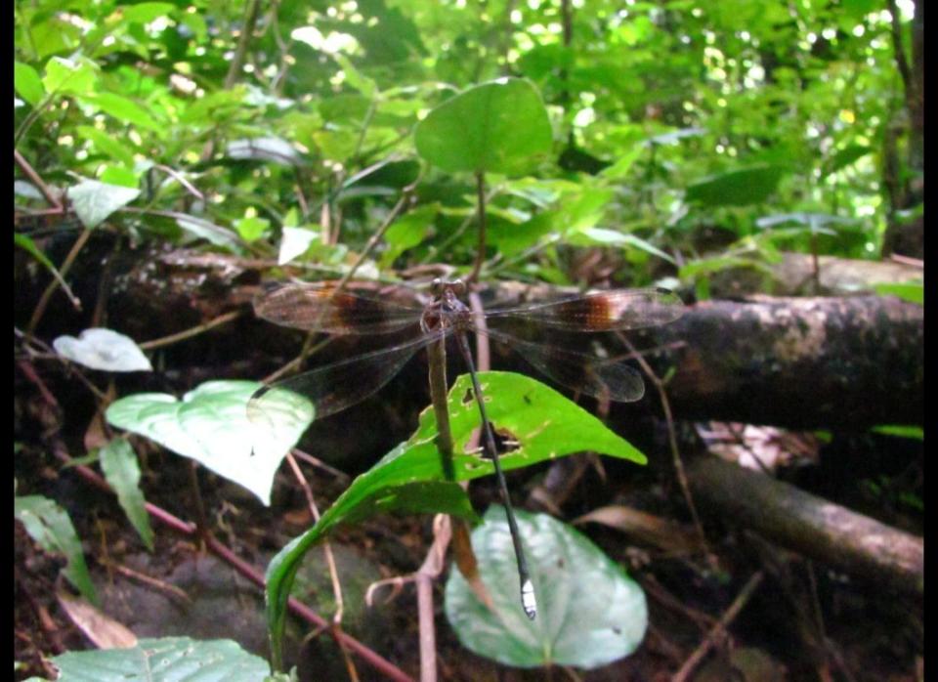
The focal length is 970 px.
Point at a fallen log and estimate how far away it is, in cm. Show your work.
Pixel: (808, 524)
Endpoints: (687, 471), (923, 573)
Span in the image = sqrt((923 - 687)^2 + (573 - 471)^2) = 257 px
Physical span ≈ 8.4 cm
Depth = focal length * physical span / span in the image = 970 * 8.4 / 257 = 31.7 cm
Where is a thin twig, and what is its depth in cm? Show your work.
Pixel: (672, 445)
Endpoints: (619, 333), (713, 562)
Span in the image = sqrt((713 - 619)^2 + (562 - 333)^2) = 248 px
Physical span ≈ 8.0 cm
Depth = focal length * physical span / span in the image = 970 * 8.0 / 248 = 31.3 cm
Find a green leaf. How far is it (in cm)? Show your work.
Pixel: (422, 460)
Endpoints: (267, 569), (572, 402)
Span in the image = sqrt((572 - 267)^2 + (569 - 402)^2) = 348 px
Physical span ≈ 6.6 cm
Depth = focal length * physical span / span in the image = 970 * 6.6 / 348 = 18.4 cm
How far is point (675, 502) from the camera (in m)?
0.344
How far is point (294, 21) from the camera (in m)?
0.364
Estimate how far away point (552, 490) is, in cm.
31.5
